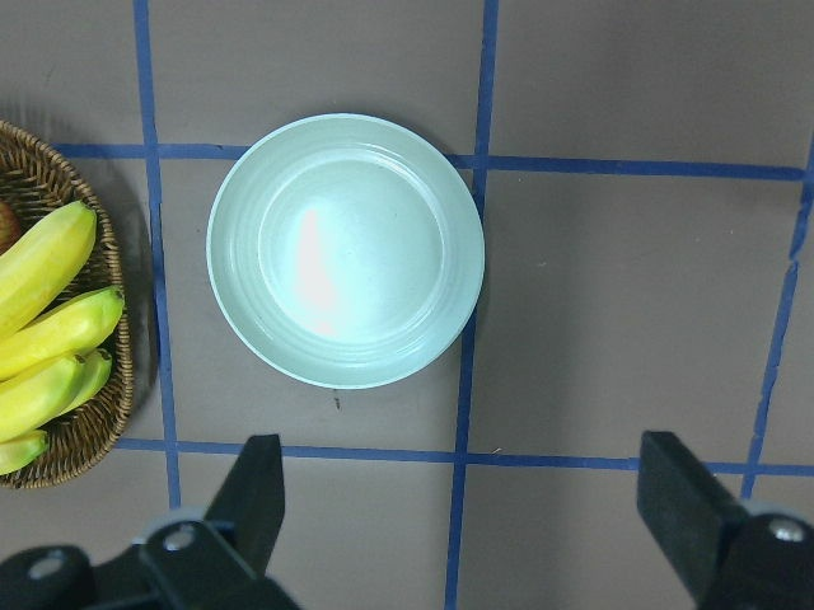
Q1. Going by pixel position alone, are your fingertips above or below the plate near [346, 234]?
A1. Below

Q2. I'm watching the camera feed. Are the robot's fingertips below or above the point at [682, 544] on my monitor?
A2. Above

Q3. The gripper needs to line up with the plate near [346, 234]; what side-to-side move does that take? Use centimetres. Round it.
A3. Left by 7cm

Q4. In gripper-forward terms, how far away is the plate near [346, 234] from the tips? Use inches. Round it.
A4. 12in

